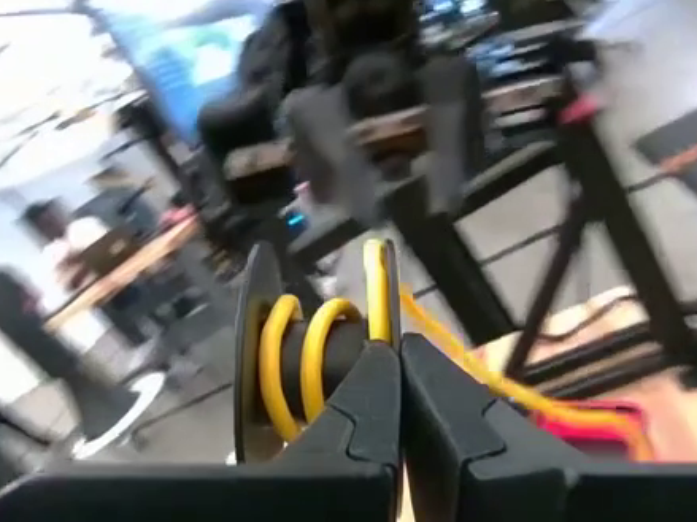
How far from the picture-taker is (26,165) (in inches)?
159.28

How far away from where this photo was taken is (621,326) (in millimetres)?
663

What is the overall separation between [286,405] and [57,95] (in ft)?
15.719

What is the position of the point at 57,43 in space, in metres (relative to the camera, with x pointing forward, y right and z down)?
(4.039, -2.275, -1.703)

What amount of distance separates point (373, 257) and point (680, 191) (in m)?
2.416

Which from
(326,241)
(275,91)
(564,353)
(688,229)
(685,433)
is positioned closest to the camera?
(275,91)

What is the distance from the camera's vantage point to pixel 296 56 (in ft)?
1.072

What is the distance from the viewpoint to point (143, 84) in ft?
2.753

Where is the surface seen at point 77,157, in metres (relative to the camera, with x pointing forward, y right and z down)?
(4.225, -2.224, -0.845)

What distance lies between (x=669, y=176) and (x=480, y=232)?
0.969 m

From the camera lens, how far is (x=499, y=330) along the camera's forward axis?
1093 millimetres

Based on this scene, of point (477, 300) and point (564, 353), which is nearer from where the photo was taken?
point (564, 353)

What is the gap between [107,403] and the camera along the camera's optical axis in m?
1.929

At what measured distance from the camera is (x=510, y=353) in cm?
60.2

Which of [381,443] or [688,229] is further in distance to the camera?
[688,229]

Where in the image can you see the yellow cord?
[378,295]

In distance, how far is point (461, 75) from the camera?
234 millimetres

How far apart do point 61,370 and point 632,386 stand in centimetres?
187.9
